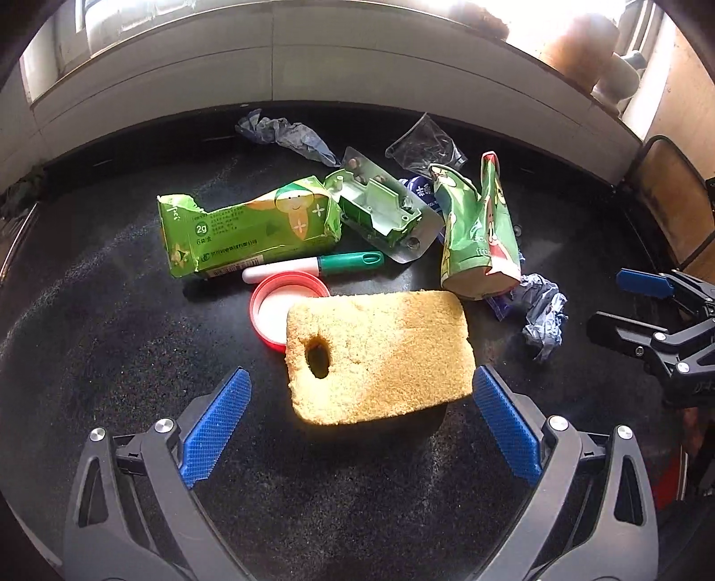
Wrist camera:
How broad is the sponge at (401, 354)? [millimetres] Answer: About 63 millimetres, judging by the image.
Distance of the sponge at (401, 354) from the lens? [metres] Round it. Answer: The depth is 0.14 metres.
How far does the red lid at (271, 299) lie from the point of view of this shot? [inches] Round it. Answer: The red lid at (271, 299) sits about 7 inches away.
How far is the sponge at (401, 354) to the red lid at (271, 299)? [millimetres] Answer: approx 91 millimetres
